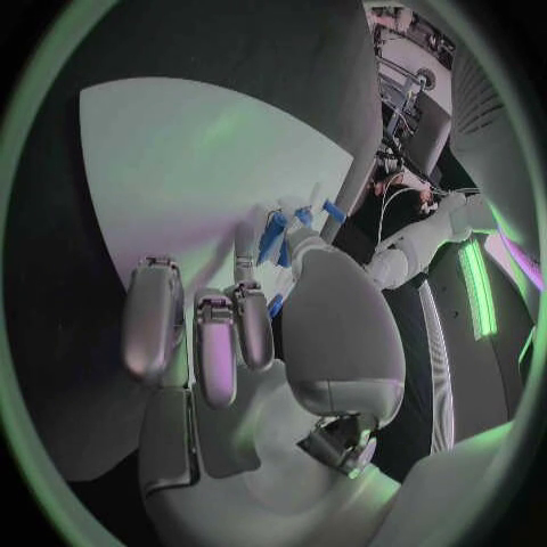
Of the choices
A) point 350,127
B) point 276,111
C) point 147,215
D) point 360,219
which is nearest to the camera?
point 147,215

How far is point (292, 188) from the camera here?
157 millimetres

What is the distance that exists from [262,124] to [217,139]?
35 mm

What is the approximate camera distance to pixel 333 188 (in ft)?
0.858

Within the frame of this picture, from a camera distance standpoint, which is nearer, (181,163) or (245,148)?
(181,163)

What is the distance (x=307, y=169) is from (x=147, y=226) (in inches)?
6.33

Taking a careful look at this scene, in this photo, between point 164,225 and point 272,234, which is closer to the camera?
point 164,225

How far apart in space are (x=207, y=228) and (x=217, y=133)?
0.170ft

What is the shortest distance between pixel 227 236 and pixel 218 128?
6.9 cm

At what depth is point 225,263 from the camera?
0.460 feet

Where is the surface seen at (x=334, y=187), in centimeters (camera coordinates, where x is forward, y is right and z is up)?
(26.6, 12.7, 13.3)

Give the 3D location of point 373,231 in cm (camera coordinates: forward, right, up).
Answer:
(204.8, 162.9, 51.3)

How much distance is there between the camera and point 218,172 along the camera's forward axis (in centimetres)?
8.4

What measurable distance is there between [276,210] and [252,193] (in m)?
0.028

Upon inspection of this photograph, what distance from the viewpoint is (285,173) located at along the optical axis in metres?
0.135

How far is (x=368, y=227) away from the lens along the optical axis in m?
2.074

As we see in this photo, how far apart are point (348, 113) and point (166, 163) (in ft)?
0.779

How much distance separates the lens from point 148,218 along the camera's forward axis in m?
0.064

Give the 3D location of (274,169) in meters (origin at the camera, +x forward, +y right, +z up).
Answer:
(0.120, 0.004, 0.071)

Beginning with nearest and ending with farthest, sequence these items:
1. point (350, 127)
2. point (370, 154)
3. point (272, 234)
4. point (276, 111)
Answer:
point (276, 111)
point (272, 234)
point (350, 127)
point (370, 154)

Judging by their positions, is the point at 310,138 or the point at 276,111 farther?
the point at 310,138

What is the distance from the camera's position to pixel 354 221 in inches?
83.84

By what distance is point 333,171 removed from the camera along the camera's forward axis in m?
0.219
